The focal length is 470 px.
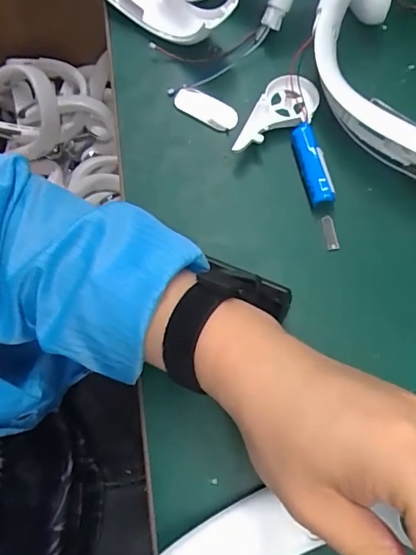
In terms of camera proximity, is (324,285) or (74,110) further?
(74,110)

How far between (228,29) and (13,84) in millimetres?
940

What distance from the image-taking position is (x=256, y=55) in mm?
437

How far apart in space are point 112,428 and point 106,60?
3.895 feet

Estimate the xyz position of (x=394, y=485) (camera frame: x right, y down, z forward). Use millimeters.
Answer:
(69, 76, 175)

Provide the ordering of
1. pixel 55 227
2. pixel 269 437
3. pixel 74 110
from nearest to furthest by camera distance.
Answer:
pixel 269 437
pixel 55 227
pixel 74 110

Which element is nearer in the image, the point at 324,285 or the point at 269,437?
the point at 269,437

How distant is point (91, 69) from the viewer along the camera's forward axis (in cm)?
136.7

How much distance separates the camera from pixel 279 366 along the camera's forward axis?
0.735ft

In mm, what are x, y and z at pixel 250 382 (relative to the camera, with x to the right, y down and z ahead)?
(20, 49, 223)

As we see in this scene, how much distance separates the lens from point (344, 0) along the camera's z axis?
1.357 ft

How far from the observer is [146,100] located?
416 mm

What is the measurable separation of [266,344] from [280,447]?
0.05 metres

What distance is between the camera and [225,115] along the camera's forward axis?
1.335 feet

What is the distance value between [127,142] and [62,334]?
0.19m

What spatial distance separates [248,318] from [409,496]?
114 millimetres

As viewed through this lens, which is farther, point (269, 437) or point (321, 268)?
point (321, 268)

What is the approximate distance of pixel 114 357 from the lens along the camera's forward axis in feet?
0.93

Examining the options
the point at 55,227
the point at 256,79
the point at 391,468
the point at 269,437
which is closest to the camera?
the point at 391,468

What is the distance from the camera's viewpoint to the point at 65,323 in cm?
29.0

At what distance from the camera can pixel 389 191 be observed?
0.38m

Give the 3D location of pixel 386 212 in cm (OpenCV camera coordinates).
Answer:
(14.7, -5.4, 37.5)

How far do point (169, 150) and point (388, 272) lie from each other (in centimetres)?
20.6
